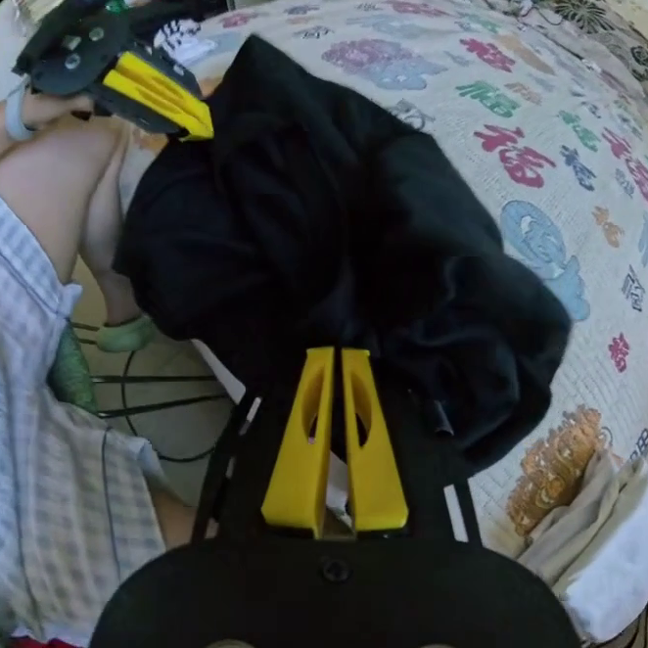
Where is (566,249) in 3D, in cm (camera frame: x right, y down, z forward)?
(28.7, -10.0, 24.7)

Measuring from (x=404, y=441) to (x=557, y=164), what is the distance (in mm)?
462

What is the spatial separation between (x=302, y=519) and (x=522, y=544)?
30.6cm

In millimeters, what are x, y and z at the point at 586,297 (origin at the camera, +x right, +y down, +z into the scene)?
(309, -43, 234)

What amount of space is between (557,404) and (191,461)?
2.790 ft

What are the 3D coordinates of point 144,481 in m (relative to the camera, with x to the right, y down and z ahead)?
(-0.189, 0.154, 0.220)

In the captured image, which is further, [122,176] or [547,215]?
[122,176]

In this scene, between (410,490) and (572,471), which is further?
(572,471)

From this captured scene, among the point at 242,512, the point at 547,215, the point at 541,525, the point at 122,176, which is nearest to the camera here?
the point at 242,512

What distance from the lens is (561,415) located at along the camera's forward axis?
208 millimetres

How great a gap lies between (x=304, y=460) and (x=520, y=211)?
342mm

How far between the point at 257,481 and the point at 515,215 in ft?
1.131

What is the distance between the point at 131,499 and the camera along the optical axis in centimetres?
18.4

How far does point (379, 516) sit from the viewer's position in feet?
0.173

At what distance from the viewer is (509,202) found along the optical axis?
10.21 inches

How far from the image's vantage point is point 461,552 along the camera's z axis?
0.039 m

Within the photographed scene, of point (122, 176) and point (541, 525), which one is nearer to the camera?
point (541, 525)

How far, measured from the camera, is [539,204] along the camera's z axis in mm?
260

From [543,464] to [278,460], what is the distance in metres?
0.286

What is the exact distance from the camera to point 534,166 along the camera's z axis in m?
0.273

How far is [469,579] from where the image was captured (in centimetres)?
3.3

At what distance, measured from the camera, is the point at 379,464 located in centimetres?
6.5

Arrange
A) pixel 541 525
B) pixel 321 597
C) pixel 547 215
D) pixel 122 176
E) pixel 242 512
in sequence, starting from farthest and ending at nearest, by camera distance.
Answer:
pixel 122 176, pixel 547 215, pixel 541 525, pixel 242 512, pixel 321 597
